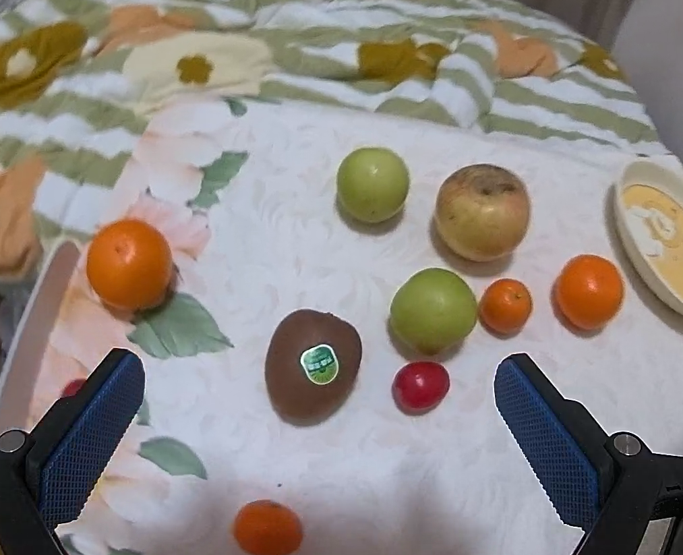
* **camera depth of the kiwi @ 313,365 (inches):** 8.5
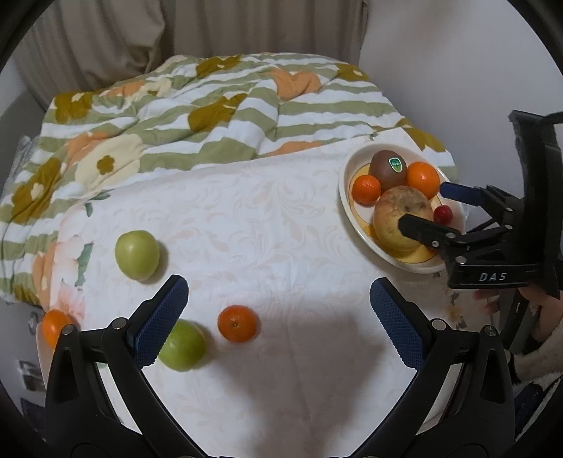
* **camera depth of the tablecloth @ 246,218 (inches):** 10.0
